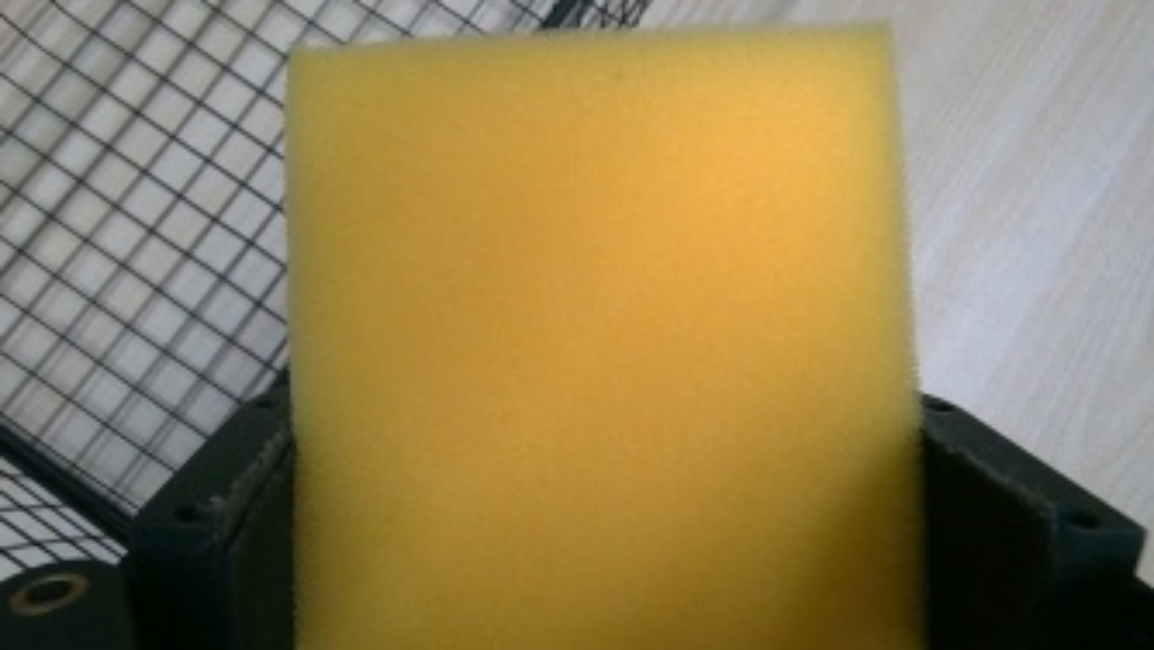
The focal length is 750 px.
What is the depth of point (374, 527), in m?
0.081
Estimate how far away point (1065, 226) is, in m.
0.225
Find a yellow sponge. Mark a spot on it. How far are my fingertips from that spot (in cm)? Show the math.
Where the fingertips would meet: pixel (589, 427), depth ≈ 11.4 cm
Yellow sponge: pixel (609, 541), depth ≈ 7.9 cm
Forward = object depth - fingertip depth = 7.9 - 11.4 = -3.5 cm
Right of the fingertips ≈ -0.1 cm
Down from the fingertips ≈ 1.0 cm
Total distance = √(forward² + right² + down²) = √((-3.5)² + (-0.1)² + 1.0²) = 3.6 cm
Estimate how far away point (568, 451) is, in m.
0.080
